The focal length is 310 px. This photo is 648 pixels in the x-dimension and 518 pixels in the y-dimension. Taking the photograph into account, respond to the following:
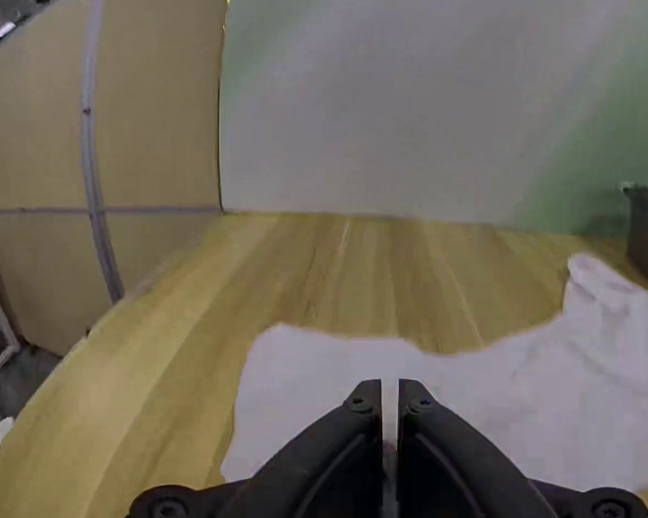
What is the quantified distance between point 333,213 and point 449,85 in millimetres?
345

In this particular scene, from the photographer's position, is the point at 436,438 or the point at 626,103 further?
the point at 626,103

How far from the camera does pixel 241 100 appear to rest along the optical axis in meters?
0.562

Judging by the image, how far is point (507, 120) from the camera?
0.502 m

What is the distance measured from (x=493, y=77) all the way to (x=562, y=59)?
0.581 feet

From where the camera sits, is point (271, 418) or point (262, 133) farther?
point (262, 133)

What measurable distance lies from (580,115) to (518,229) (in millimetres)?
300

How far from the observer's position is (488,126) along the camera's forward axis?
1.690ft

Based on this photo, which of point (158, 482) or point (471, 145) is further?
point (471, 145)

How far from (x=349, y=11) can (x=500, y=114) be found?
0.358 meters

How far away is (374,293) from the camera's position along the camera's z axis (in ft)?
1.263

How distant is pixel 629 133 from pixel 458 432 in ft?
2.730

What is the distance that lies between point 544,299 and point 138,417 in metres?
0.476

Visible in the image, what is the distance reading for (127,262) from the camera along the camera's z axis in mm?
768

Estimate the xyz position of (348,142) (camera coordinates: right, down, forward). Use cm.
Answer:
(4.2, -22.3, 57.2)

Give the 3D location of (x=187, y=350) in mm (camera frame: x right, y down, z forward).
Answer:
(-139, 91, 293)

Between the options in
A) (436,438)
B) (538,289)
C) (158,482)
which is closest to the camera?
(436,438)

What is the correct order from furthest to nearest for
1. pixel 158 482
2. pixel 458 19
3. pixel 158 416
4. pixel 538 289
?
pixel 458 19 → pixel 538 289 → pixel 158 416 → pixel 158 482

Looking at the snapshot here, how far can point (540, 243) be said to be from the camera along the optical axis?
520 mm

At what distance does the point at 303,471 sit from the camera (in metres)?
0.061

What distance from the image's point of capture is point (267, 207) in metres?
0.651

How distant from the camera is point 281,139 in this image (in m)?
0.587

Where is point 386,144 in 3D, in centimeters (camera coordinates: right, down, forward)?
(11.5, -22.0, 56.5)
